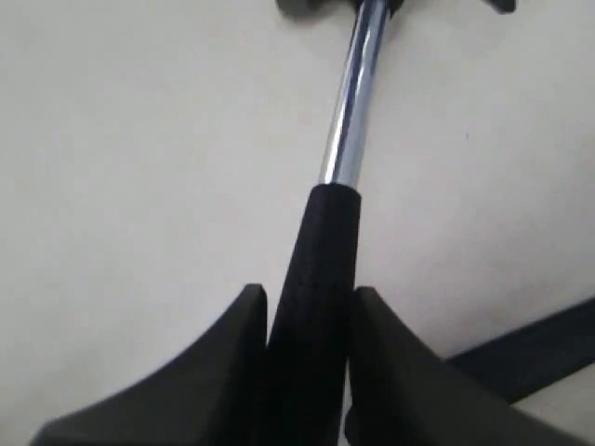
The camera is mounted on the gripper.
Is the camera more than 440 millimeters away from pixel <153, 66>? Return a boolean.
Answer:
false
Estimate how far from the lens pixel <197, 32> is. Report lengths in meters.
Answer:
0.223 meters
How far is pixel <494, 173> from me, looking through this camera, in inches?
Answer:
7.6 inches
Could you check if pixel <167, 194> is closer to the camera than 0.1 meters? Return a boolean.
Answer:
false
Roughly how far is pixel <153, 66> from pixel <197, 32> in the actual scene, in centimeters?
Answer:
2.7 centimeters
